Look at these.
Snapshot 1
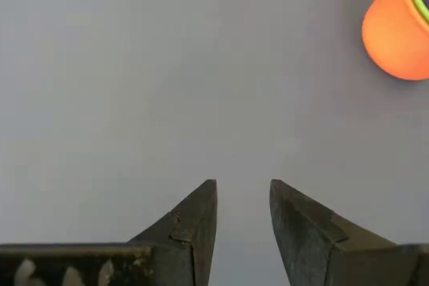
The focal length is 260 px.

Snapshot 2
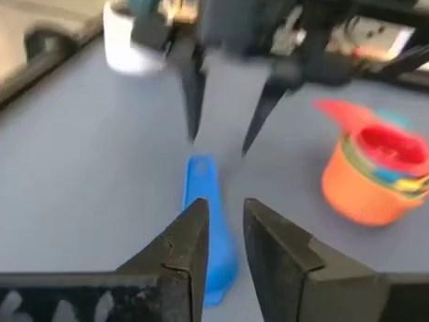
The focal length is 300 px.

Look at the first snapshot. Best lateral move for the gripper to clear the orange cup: left.
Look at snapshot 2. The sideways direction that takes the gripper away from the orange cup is left.
